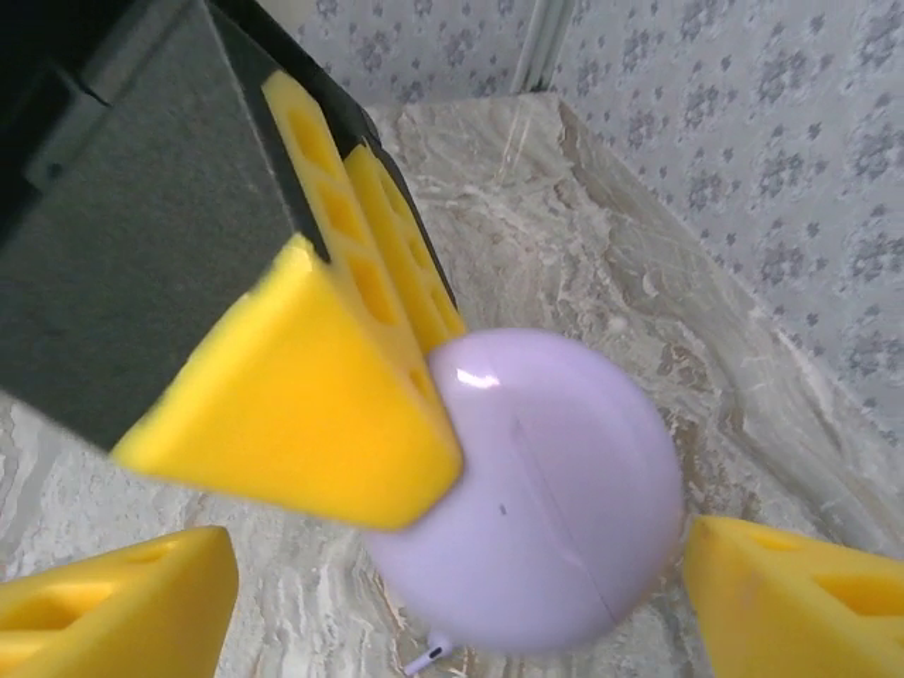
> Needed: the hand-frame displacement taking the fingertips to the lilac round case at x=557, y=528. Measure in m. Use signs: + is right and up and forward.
[+0.013, +0.017, -0.013]
